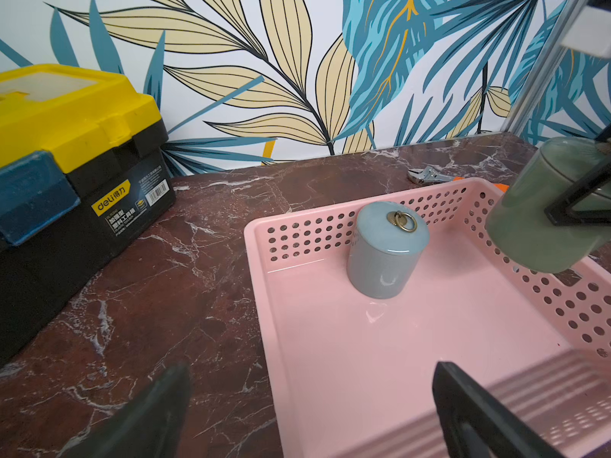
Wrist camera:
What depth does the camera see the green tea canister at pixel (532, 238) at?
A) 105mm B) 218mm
B
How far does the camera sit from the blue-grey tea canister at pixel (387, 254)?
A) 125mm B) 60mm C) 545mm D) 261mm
D
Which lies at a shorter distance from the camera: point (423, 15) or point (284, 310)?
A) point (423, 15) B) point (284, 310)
B
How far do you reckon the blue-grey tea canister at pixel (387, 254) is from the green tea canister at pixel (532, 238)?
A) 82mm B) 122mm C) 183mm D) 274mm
B
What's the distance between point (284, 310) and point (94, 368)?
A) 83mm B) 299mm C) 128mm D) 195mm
D
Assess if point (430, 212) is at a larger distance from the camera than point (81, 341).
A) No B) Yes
B
